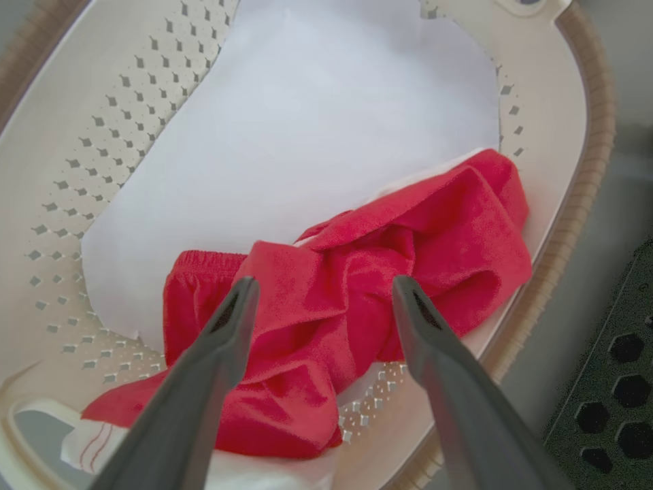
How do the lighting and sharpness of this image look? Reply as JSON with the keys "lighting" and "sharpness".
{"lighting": "soft and fairly even", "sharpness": "slightly soft"}
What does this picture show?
A gripper's two grey fingers reach over a pale oval basket holding crumpled red fabric, some white cloth and a flat white sheet.
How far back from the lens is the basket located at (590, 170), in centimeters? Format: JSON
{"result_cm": 15.8}
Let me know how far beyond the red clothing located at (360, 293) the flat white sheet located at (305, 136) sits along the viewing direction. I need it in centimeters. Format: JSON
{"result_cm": 7.2}
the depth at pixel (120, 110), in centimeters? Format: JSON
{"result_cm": 17.4}
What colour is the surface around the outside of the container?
Grey
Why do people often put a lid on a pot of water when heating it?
A lid keeps the heat in, so the water boils faster.
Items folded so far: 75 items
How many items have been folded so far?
So far, 75 items have been folded.
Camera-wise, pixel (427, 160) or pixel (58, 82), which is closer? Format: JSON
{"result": "pixel (58, 82)"}
